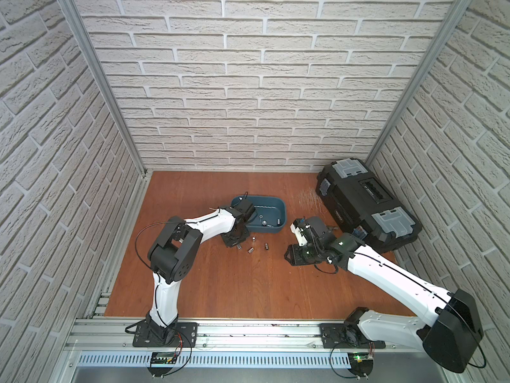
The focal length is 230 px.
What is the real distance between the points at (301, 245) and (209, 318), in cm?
40.3
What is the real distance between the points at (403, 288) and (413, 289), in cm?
1.7
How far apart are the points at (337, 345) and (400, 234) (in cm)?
42.9
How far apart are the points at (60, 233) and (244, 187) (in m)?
0.748
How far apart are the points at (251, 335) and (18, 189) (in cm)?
78.1
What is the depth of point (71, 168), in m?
0.744
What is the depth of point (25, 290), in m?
0.591
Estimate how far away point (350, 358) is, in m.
0.724
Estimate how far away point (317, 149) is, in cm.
116.7
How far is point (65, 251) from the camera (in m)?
0.724
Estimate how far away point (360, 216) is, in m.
0.862
